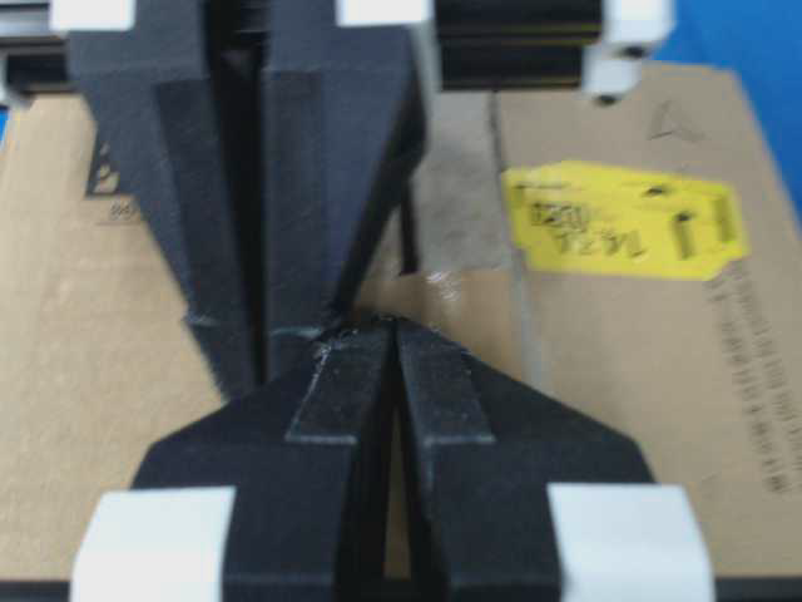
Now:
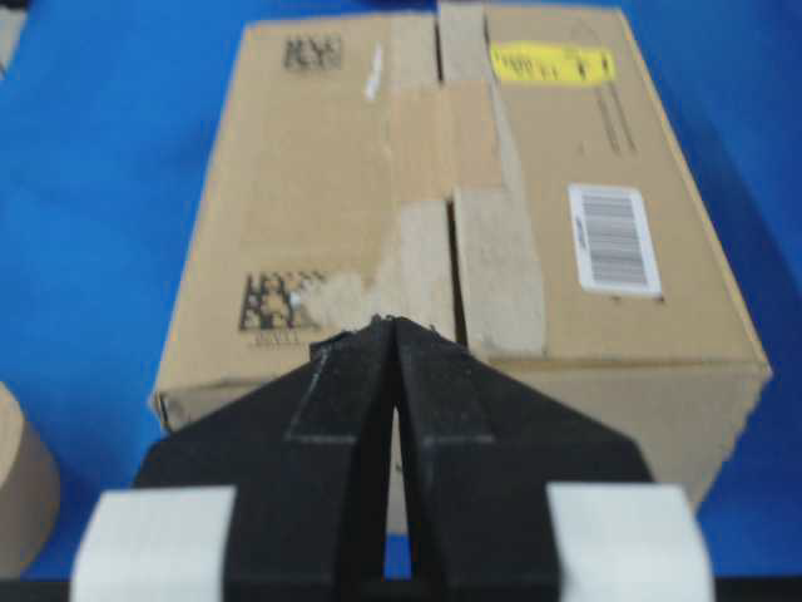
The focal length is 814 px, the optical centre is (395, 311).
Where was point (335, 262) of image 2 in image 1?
out of view
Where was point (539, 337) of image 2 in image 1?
out of view
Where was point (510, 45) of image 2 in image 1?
[546, 169]
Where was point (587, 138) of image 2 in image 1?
[708, 434]
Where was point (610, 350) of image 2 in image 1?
out of view
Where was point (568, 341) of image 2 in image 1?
out of view
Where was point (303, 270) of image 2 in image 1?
out of view
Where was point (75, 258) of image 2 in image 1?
out of view
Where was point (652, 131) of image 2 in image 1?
out of view
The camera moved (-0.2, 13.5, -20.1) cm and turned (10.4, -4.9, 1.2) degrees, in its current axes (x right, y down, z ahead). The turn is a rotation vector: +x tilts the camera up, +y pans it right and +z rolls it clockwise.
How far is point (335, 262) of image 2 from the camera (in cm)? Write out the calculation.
Same point in image 1: out of view, so can't triangulate
Depth ~ 31.5 cm
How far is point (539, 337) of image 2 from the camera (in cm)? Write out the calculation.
Same point in image 1: out of view, so can't triangulate
Depth ~ 28.0 cm
